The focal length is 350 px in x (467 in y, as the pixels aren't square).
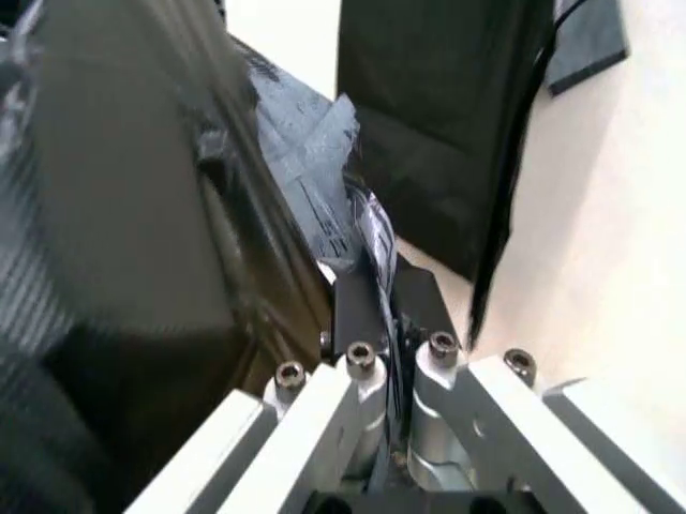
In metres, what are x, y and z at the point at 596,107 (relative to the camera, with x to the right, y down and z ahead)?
(0.228, -0.100, 0.306)

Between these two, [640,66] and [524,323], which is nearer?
[640,66]

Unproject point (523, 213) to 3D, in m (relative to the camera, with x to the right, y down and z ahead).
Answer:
(0.203, -0.036, 0.381)

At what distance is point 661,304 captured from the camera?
0.303m

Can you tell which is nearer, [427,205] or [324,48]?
[427,205]

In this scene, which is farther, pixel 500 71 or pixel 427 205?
pixel 427 205

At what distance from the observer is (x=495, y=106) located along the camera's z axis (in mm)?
342

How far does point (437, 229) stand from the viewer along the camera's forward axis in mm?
429

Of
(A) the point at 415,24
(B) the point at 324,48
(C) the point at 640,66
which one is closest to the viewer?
(C) the point at 640,66

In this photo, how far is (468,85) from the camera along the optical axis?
13.76 inches

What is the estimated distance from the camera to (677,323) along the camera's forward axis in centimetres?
29.8

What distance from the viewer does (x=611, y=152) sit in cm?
30.4

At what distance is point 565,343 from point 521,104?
23.6 centimetres

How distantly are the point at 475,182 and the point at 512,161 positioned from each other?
0.126 meters

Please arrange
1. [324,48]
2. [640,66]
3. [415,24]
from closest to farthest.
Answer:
[640,66] < [415,24] < [324,48]

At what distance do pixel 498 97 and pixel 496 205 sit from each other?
0.335 ft

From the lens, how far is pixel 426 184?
417mm

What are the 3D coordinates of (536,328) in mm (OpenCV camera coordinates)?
(229, 61, 402)

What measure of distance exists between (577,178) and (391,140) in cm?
19.3

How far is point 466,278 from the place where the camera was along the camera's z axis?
45.0 centimetres

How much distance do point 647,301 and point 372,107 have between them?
12.11 inches

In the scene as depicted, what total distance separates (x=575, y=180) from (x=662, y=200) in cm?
6.6

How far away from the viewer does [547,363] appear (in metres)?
0.401
